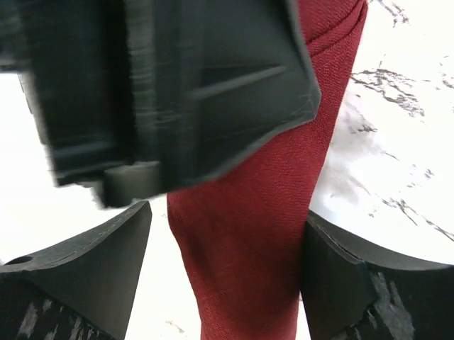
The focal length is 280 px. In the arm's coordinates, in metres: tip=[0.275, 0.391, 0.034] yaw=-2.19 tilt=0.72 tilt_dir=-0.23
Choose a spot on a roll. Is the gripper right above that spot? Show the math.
Roll: at (255, 234)
Spot straight below the gripper: (217, 208)
Offset right in the picture ≈ 0.027 m
Offset up in the picture ≈ 0.000 m
Picture right, in the arm's axes = (cos(yaw), sin(yaw)) = (cos(-2.19), sin(-2.19)) = (-0.580, -0.814)
Picture up, in the arm's axes = (-sin(yaw), cos(yaw)) = (0.814, -0.580)
Move = offset right × picture right + offset up × picture up = 0.027 × (-0.580, -0.814) + 0.000 × (0.814, -0.580) = (-0.016, -0.022) m
New position = tip + move = (0.275, 0.391) + (-0.016, -0.022) = (0.259, 0.369) m
Distance to move = √((-0.016)² + (-0.022)²) = 0.027 m
Lined up (within 0.02 m)? 0.027 ≥ 0.02, so no
